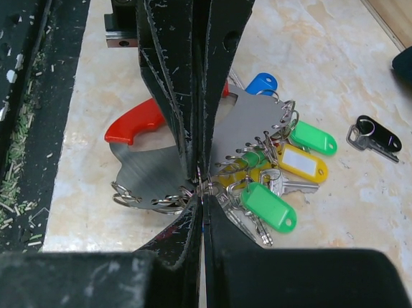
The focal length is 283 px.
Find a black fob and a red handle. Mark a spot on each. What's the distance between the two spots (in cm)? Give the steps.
Black fob: pixel (374, 135), depth ~ 25.5 cm
Red handle: pixel (135, 127), depth ~ 20.3 cm
Difference across the image ~ 20.4 cm
Depth difference = 25.5 - 20.3 = 5.2 cm
Total distance = sqrt(difference across the image**2 + depth difference**2) = sqrt(20.4**2 + 5.2**2) = 21.1 cm
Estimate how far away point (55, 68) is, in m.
0.245
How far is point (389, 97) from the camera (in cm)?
28.7
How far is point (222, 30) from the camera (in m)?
0.120
